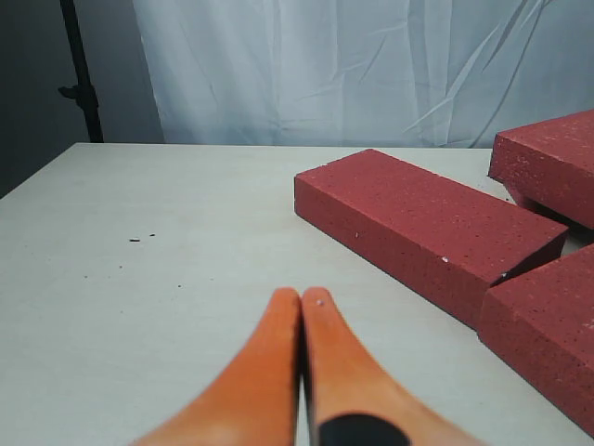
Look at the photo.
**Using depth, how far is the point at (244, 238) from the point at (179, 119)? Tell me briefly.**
Around 31.6 centimetres.

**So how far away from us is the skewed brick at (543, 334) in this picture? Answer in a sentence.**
It's roughly 30.0 centimetres from the lens.

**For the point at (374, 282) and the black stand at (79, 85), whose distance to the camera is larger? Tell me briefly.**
the black stand at (79, 85)

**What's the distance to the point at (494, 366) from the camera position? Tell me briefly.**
Around 33.6 centimetres.

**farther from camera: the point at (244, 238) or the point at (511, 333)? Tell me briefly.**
The point at (244, 238).

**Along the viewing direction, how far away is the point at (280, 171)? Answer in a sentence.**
The depth is 62.8 centimetres.

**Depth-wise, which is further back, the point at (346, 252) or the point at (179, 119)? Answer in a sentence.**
It's the point at (179, 119).

